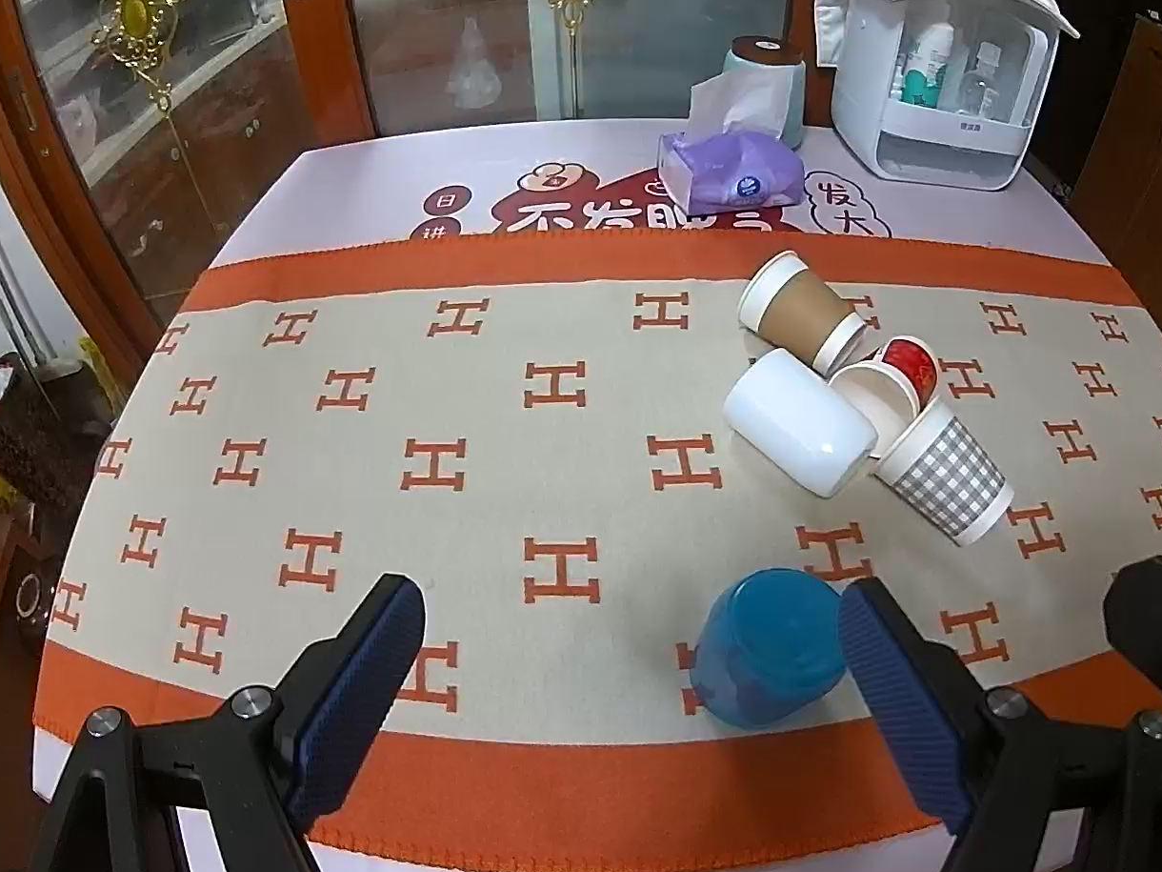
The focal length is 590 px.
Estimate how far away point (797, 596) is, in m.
0.246
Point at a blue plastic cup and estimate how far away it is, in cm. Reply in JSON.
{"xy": [768, 648], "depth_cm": 23.3}
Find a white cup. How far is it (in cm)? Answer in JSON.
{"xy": [778, 403], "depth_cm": 37.8}
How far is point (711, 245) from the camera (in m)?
0.568
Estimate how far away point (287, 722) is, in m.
0.068
